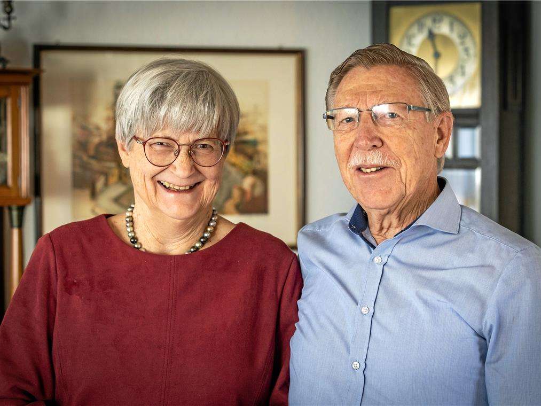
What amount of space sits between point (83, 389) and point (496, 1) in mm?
2268

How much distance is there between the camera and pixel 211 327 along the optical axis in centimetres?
145

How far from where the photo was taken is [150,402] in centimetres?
140

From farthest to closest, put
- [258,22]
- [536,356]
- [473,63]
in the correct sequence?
1. [258,22]
2. [473,63]
3. [536,356]

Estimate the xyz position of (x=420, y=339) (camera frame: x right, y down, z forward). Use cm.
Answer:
(31, 28, 125)

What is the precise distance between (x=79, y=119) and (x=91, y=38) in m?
0.42

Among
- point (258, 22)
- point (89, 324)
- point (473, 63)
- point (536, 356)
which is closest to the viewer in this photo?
point (536, 356)

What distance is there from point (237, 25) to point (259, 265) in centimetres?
194

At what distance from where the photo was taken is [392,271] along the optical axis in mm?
1334

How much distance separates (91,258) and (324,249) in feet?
1.87

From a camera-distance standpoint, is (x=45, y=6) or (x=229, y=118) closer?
(x=229, y=118)

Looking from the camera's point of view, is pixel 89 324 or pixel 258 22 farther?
pixel 258 22

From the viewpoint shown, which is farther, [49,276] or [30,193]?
[30,193]

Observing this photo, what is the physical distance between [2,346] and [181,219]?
50cm

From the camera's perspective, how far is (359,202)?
1445 millimetres

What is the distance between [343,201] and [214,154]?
1.78m

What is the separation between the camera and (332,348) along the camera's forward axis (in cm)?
134

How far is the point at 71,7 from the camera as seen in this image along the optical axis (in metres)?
3.05

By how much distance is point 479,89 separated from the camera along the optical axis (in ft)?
8.62

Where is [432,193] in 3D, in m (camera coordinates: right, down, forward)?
(0.39, -0.02, 1.45)

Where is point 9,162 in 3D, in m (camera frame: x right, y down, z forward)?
(-1.16, -0.18, 2.73)

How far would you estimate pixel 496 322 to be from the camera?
117 centimetres

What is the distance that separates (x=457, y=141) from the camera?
2665mm
